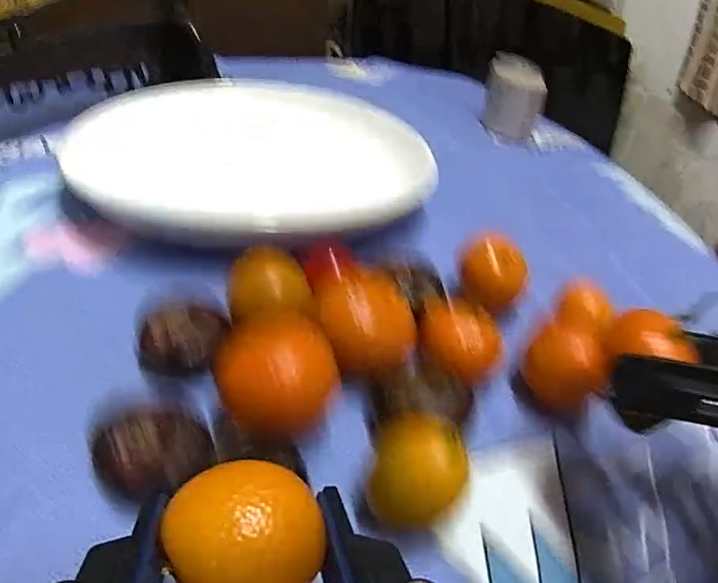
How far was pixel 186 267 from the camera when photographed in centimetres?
24.9

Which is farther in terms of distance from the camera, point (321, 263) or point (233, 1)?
point (233, 1)

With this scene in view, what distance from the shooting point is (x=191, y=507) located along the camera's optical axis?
88mm

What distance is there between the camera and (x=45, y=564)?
0.116 meters

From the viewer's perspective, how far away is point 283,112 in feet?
1.351

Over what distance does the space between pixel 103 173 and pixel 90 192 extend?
0.075 m

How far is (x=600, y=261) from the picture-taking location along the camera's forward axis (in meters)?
0.353

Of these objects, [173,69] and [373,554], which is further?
[173,69]

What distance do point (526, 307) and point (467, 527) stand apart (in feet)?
0.494

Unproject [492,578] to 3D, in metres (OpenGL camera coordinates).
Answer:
(0.053, -0.098, -0.150)

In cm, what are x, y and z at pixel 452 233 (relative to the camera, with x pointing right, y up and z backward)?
(6.4, 4.0, -32.9)

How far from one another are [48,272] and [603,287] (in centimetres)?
35.6

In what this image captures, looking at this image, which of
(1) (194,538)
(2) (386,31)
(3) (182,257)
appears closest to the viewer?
(1) (194,538)

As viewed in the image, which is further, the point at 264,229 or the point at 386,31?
the point at 386,31

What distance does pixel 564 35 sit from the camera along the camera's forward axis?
1552 mm

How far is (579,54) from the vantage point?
59.33 inches

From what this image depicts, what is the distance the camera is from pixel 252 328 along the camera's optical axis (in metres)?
0.178

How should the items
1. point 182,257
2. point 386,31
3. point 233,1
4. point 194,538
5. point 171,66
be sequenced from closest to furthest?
point 194,538 < point 182,257 < point 171,66 < point 233,1 < point 386,31

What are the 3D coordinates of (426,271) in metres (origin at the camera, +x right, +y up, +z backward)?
(0.034, 0.010, -0.247)

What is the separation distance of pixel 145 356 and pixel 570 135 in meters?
0.614

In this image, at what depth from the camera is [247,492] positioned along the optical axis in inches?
3.63

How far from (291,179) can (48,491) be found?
0.834ft

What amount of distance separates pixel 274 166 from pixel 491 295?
18.4cm
